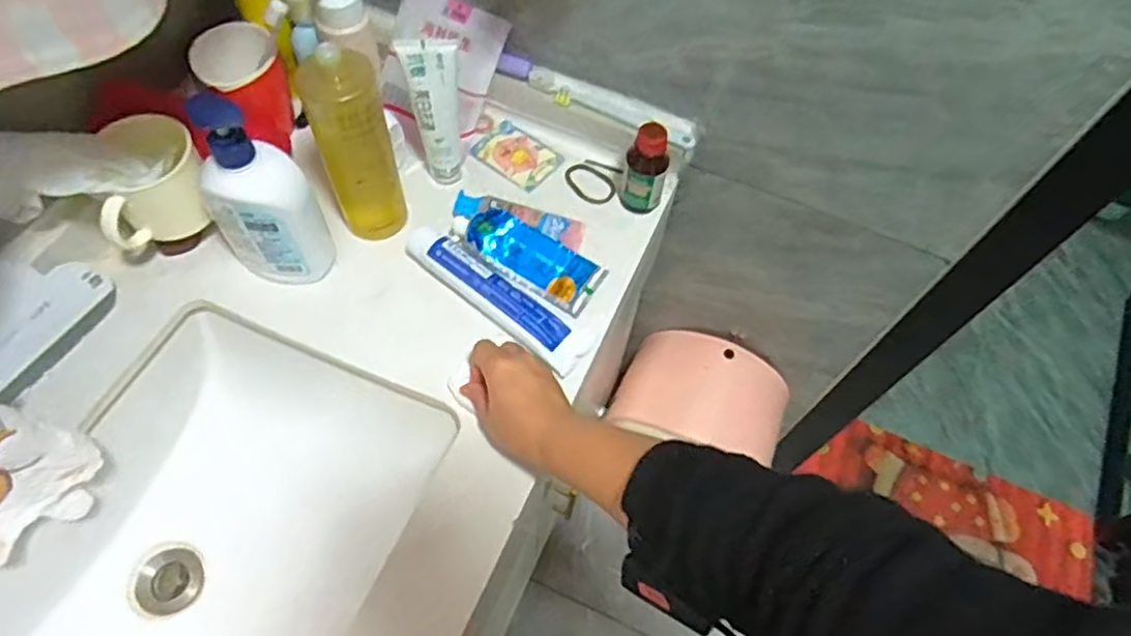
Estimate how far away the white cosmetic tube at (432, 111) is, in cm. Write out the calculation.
Edge pixels: (428, 38), (437, 182)
Real size ≈ 13.8 cm
Size in pixels = √((437 − 428)² + (182 − 38)²) = 144 px
Focal length ≈ 690 px
Distance = focal length × real size ÷ size in pixels = 690 × 13.8 ÷ 144 = 66.1 cm
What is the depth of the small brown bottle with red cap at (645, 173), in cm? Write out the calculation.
Edge pixels: (656, 121), (633, 212)
Real size ≈ 9.4 cm
Size in pixels = √((656 − 633)² + (212 − 121)²) = 94 px
Distance = focal length × real size ÷ size in pixels = 690 × 9.4 ÷ 94 = 69.0 cm
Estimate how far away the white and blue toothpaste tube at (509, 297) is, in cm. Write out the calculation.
Edge pixels: (418, 229), (582, 359)
Real size ≈ 19.7 cm
Size in pixels = √((582 − 418)² + (359 − 229)²) = 209 px
Distance = focal length × real size ÷ size in pixels = 690 × 19.7 ÷ 209 = 65.0 cm
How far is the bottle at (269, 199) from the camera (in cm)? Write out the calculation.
Edge pixels: (201, 92), (309, 283)
Real size ≈ 18.9 cm
Size in pixels = √((309 − 201)² + (283 − 92)²) = 219 px
Distance = focal length × real size ÷ size in pixels = 690 × 18.9 ÷ 219 = 59.5 cm
